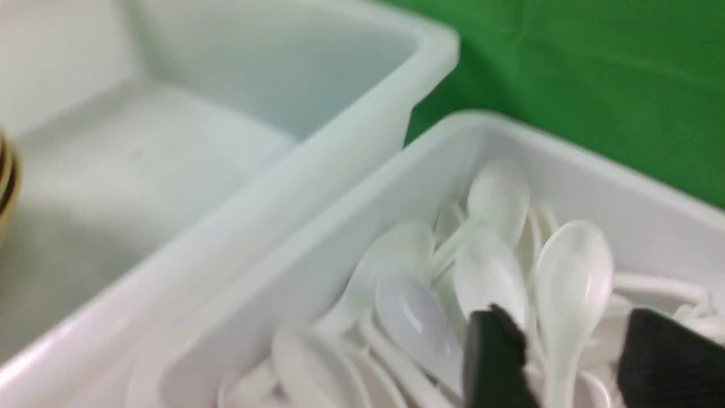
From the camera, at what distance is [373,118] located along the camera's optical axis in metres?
0.313

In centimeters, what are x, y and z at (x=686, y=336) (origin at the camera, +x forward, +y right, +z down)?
(9.5, 5.8, 2.3)

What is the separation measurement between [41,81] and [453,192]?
1.380 ft

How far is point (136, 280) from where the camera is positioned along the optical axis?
0.224 meters

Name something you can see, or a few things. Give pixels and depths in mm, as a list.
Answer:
- spoon [572,255]: 334 mm

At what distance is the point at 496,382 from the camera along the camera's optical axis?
0.086 meters

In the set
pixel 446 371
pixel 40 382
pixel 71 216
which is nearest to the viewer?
pixel 40 382

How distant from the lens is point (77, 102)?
1.783ft

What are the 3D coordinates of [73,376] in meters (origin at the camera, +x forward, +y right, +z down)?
(0.197, -0.114, 0.062)

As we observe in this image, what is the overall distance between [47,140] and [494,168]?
0.438 meters

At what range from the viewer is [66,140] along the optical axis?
20.28 inches

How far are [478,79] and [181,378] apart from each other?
0.907 feet

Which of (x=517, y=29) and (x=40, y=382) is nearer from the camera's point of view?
(x=40, y=382)

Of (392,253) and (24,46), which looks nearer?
(392,253)

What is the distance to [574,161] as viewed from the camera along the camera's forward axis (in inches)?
13.74

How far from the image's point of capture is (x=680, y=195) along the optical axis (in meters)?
0.328

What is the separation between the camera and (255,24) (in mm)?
437

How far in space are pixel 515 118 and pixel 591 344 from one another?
166 millimetres
